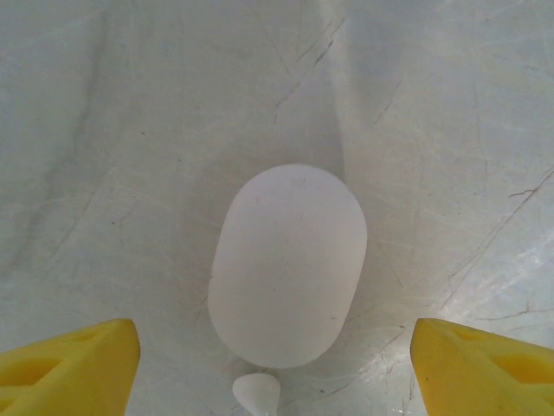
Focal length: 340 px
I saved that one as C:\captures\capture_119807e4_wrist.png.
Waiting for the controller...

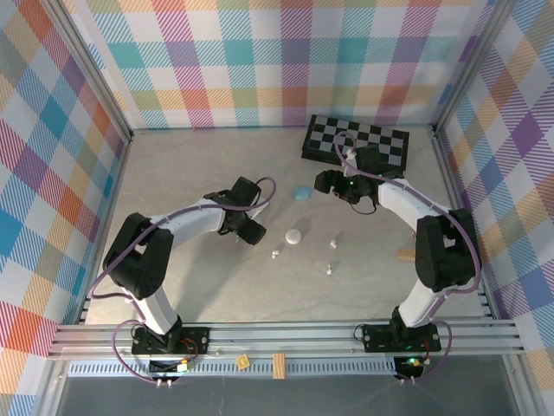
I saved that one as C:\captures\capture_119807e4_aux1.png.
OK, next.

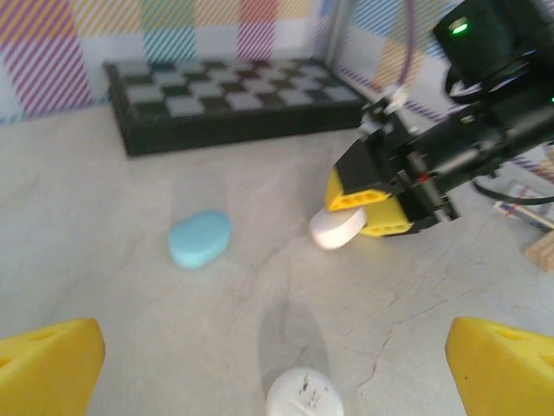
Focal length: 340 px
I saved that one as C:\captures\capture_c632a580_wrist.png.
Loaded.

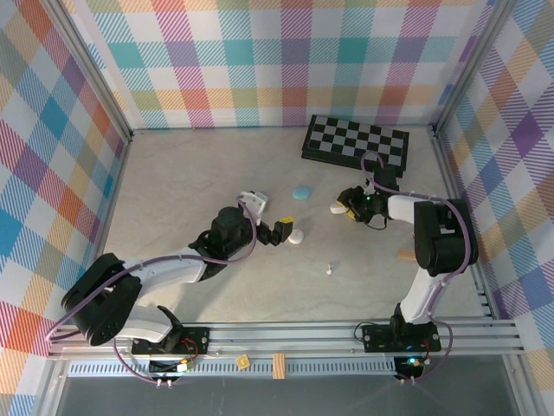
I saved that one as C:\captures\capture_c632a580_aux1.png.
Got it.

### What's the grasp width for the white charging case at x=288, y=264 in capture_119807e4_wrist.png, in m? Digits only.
0.040

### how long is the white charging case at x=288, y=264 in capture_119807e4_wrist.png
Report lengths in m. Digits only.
0.059

